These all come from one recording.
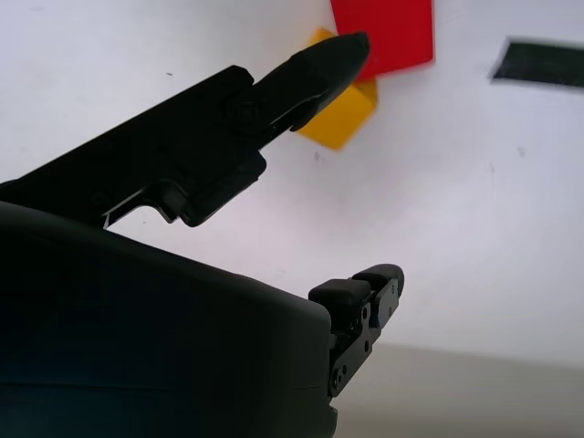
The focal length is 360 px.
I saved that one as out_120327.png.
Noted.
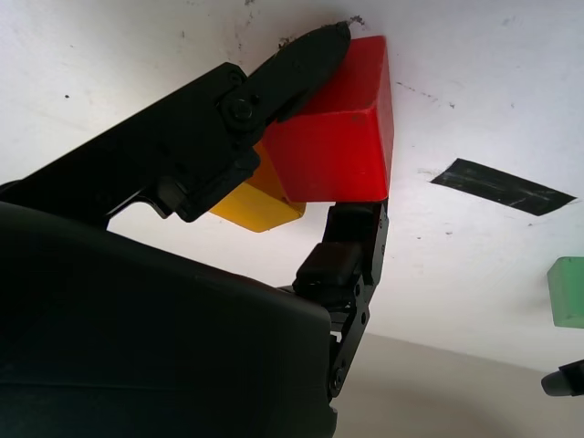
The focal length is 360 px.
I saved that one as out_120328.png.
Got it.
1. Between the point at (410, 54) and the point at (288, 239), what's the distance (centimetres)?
Around 23.7 centimetres, point to point.
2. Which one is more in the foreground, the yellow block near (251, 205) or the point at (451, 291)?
the yellow block near (251, 205)
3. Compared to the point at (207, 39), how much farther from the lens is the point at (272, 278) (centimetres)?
About 34.0 centimetres further away.
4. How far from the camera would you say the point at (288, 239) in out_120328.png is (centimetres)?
Roughly 36.2 centimetres from the viewpoint.
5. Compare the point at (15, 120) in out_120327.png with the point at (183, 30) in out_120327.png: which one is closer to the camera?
The point at (183, 30) in out_120327.png, by the look of it.
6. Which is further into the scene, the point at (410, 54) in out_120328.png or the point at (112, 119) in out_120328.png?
The point at (112, 119) in out_120328.png sits farther back.
